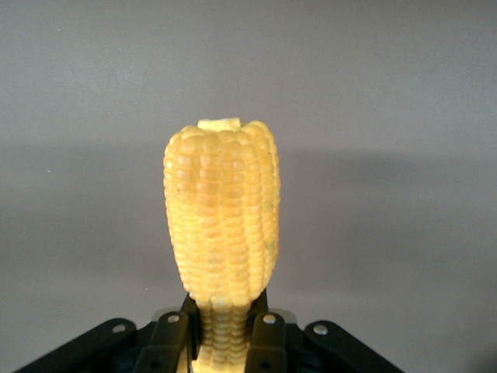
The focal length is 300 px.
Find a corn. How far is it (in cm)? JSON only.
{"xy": [221, 171], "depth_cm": 10.8}
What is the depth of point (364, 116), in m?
0.303
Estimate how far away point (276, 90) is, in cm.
29.9
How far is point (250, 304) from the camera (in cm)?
13.1
